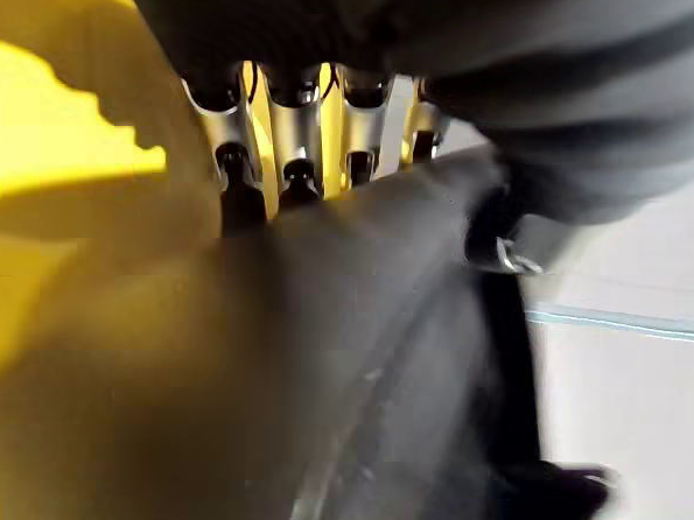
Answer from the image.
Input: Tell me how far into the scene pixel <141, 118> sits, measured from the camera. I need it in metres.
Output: approx. 0.121 m
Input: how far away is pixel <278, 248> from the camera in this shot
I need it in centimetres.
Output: approx. 7.4 cm
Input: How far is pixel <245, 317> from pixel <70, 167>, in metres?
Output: approx. 0.088 m
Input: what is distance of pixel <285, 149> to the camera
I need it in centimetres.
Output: approx. 9.9 cm
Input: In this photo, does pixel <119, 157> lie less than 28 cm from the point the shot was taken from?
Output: yes
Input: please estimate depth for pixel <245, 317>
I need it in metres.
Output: approx. 0.063 m
